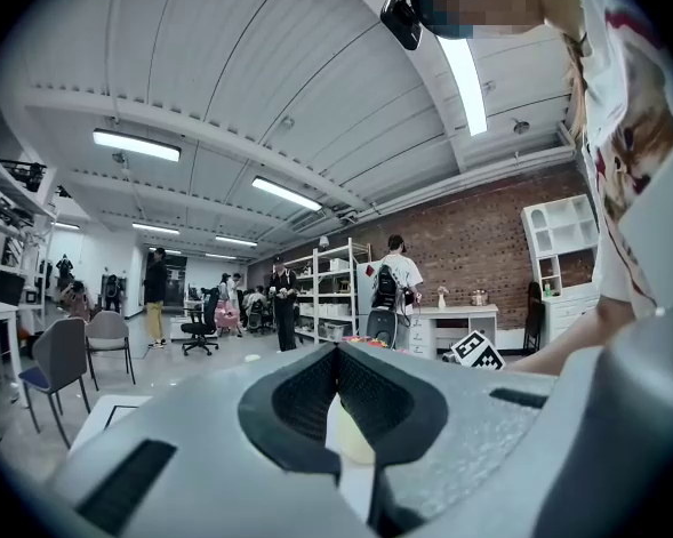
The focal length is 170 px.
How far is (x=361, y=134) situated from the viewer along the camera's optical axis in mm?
1781

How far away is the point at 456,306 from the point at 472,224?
1296mm

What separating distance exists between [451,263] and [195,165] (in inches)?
169.44

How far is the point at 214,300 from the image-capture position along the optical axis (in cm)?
273.6

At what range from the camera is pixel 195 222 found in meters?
3.841

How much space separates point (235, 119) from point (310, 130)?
89.5 cm

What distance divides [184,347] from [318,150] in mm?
3841

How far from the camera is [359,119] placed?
1.562 meters

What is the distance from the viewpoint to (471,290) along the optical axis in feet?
7.244

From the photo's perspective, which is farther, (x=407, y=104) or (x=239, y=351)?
(x=239, y=351)

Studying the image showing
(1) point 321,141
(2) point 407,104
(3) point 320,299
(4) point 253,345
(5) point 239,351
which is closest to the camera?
(2) point 407,104

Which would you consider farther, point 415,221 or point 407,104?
point 415,221

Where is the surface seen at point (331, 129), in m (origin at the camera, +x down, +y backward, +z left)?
(-1.679, -1.702, 0.049)

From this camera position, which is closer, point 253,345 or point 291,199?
point 291,199

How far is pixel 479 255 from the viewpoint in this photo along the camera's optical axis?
2.145 metres

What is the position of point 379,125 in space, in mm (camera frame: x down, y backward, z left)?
(-1712, -1632, -531)

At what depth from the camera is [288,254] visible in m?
5.629

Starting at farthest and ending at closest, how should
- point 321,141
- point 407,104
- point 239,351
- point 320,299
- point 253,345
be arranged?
point 320,299 → point 253,345 → point 239,351 → point 321,141 → point 407,104

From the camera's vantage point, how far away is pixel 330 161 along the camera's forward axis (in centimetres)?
227.6

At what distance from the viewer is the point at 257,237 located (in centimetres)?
514.3

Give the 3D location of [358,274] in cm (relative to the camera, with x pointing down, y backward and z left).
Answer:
(10.0, -293.7, -37.3)

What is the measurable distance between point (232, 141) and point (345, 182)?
189.8 cm

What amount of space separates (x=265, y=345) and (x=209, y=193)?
3233 mm
